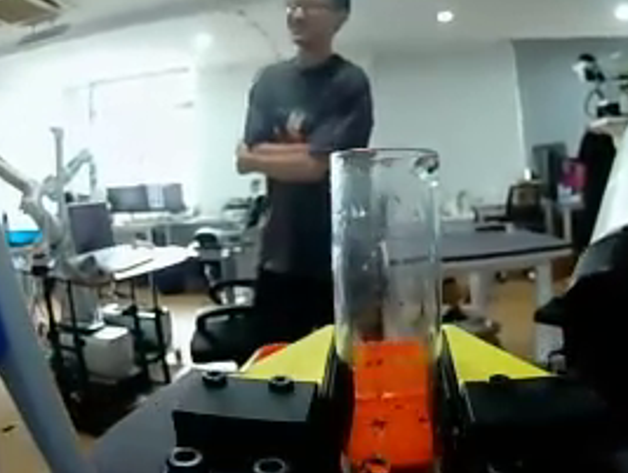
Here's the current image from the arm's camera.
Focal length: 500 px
Between pixel 198,250 and pixel 504,45, the one that comes first in depth is pixel 198,250.
The vector from pixel 149,358 to pixel 504,260 has a length of 195 cm.
By my estimate, pixel 90,340 is 236 cm from the camera.
Of the pair pixel 149,358 and pixel 111,132, the one farther out is pixel 111,132.
Relative to the camera, pixel 504,260 sits at a depth of 170 cm.
Pixel 137,165 has a depth from the camera of 554 cm.
